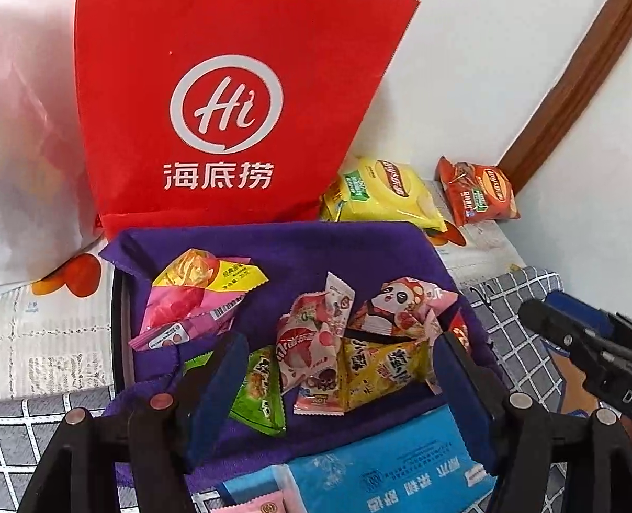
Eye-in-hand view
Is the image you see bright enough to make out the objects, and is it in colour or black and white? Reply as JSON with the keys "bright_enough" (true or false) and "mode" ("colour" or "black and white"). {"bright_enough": true, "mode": "colour"}
closest to cam between the spot at column 297, row 485 and the red paper bag near column 221, row 99? The spot at column 297, row 485.
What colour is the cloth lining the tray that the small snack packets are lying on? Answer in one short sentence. The cloth is purple.
What's the z-distance of the spot at column 164, row 215 from the camera? 0.270m.
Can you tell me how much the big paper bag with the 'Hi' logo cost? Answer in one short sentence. I can't tell what the bag cost from this view.
Okay, the spot at column 249, row 173 versus the spot at column 582, row 168: which one's closer to the camera? The spot at column 249, row 173.
I'm checking: the blue tissue pack near column 388, row 480 further than 0.096m from the camera? True or false? True.
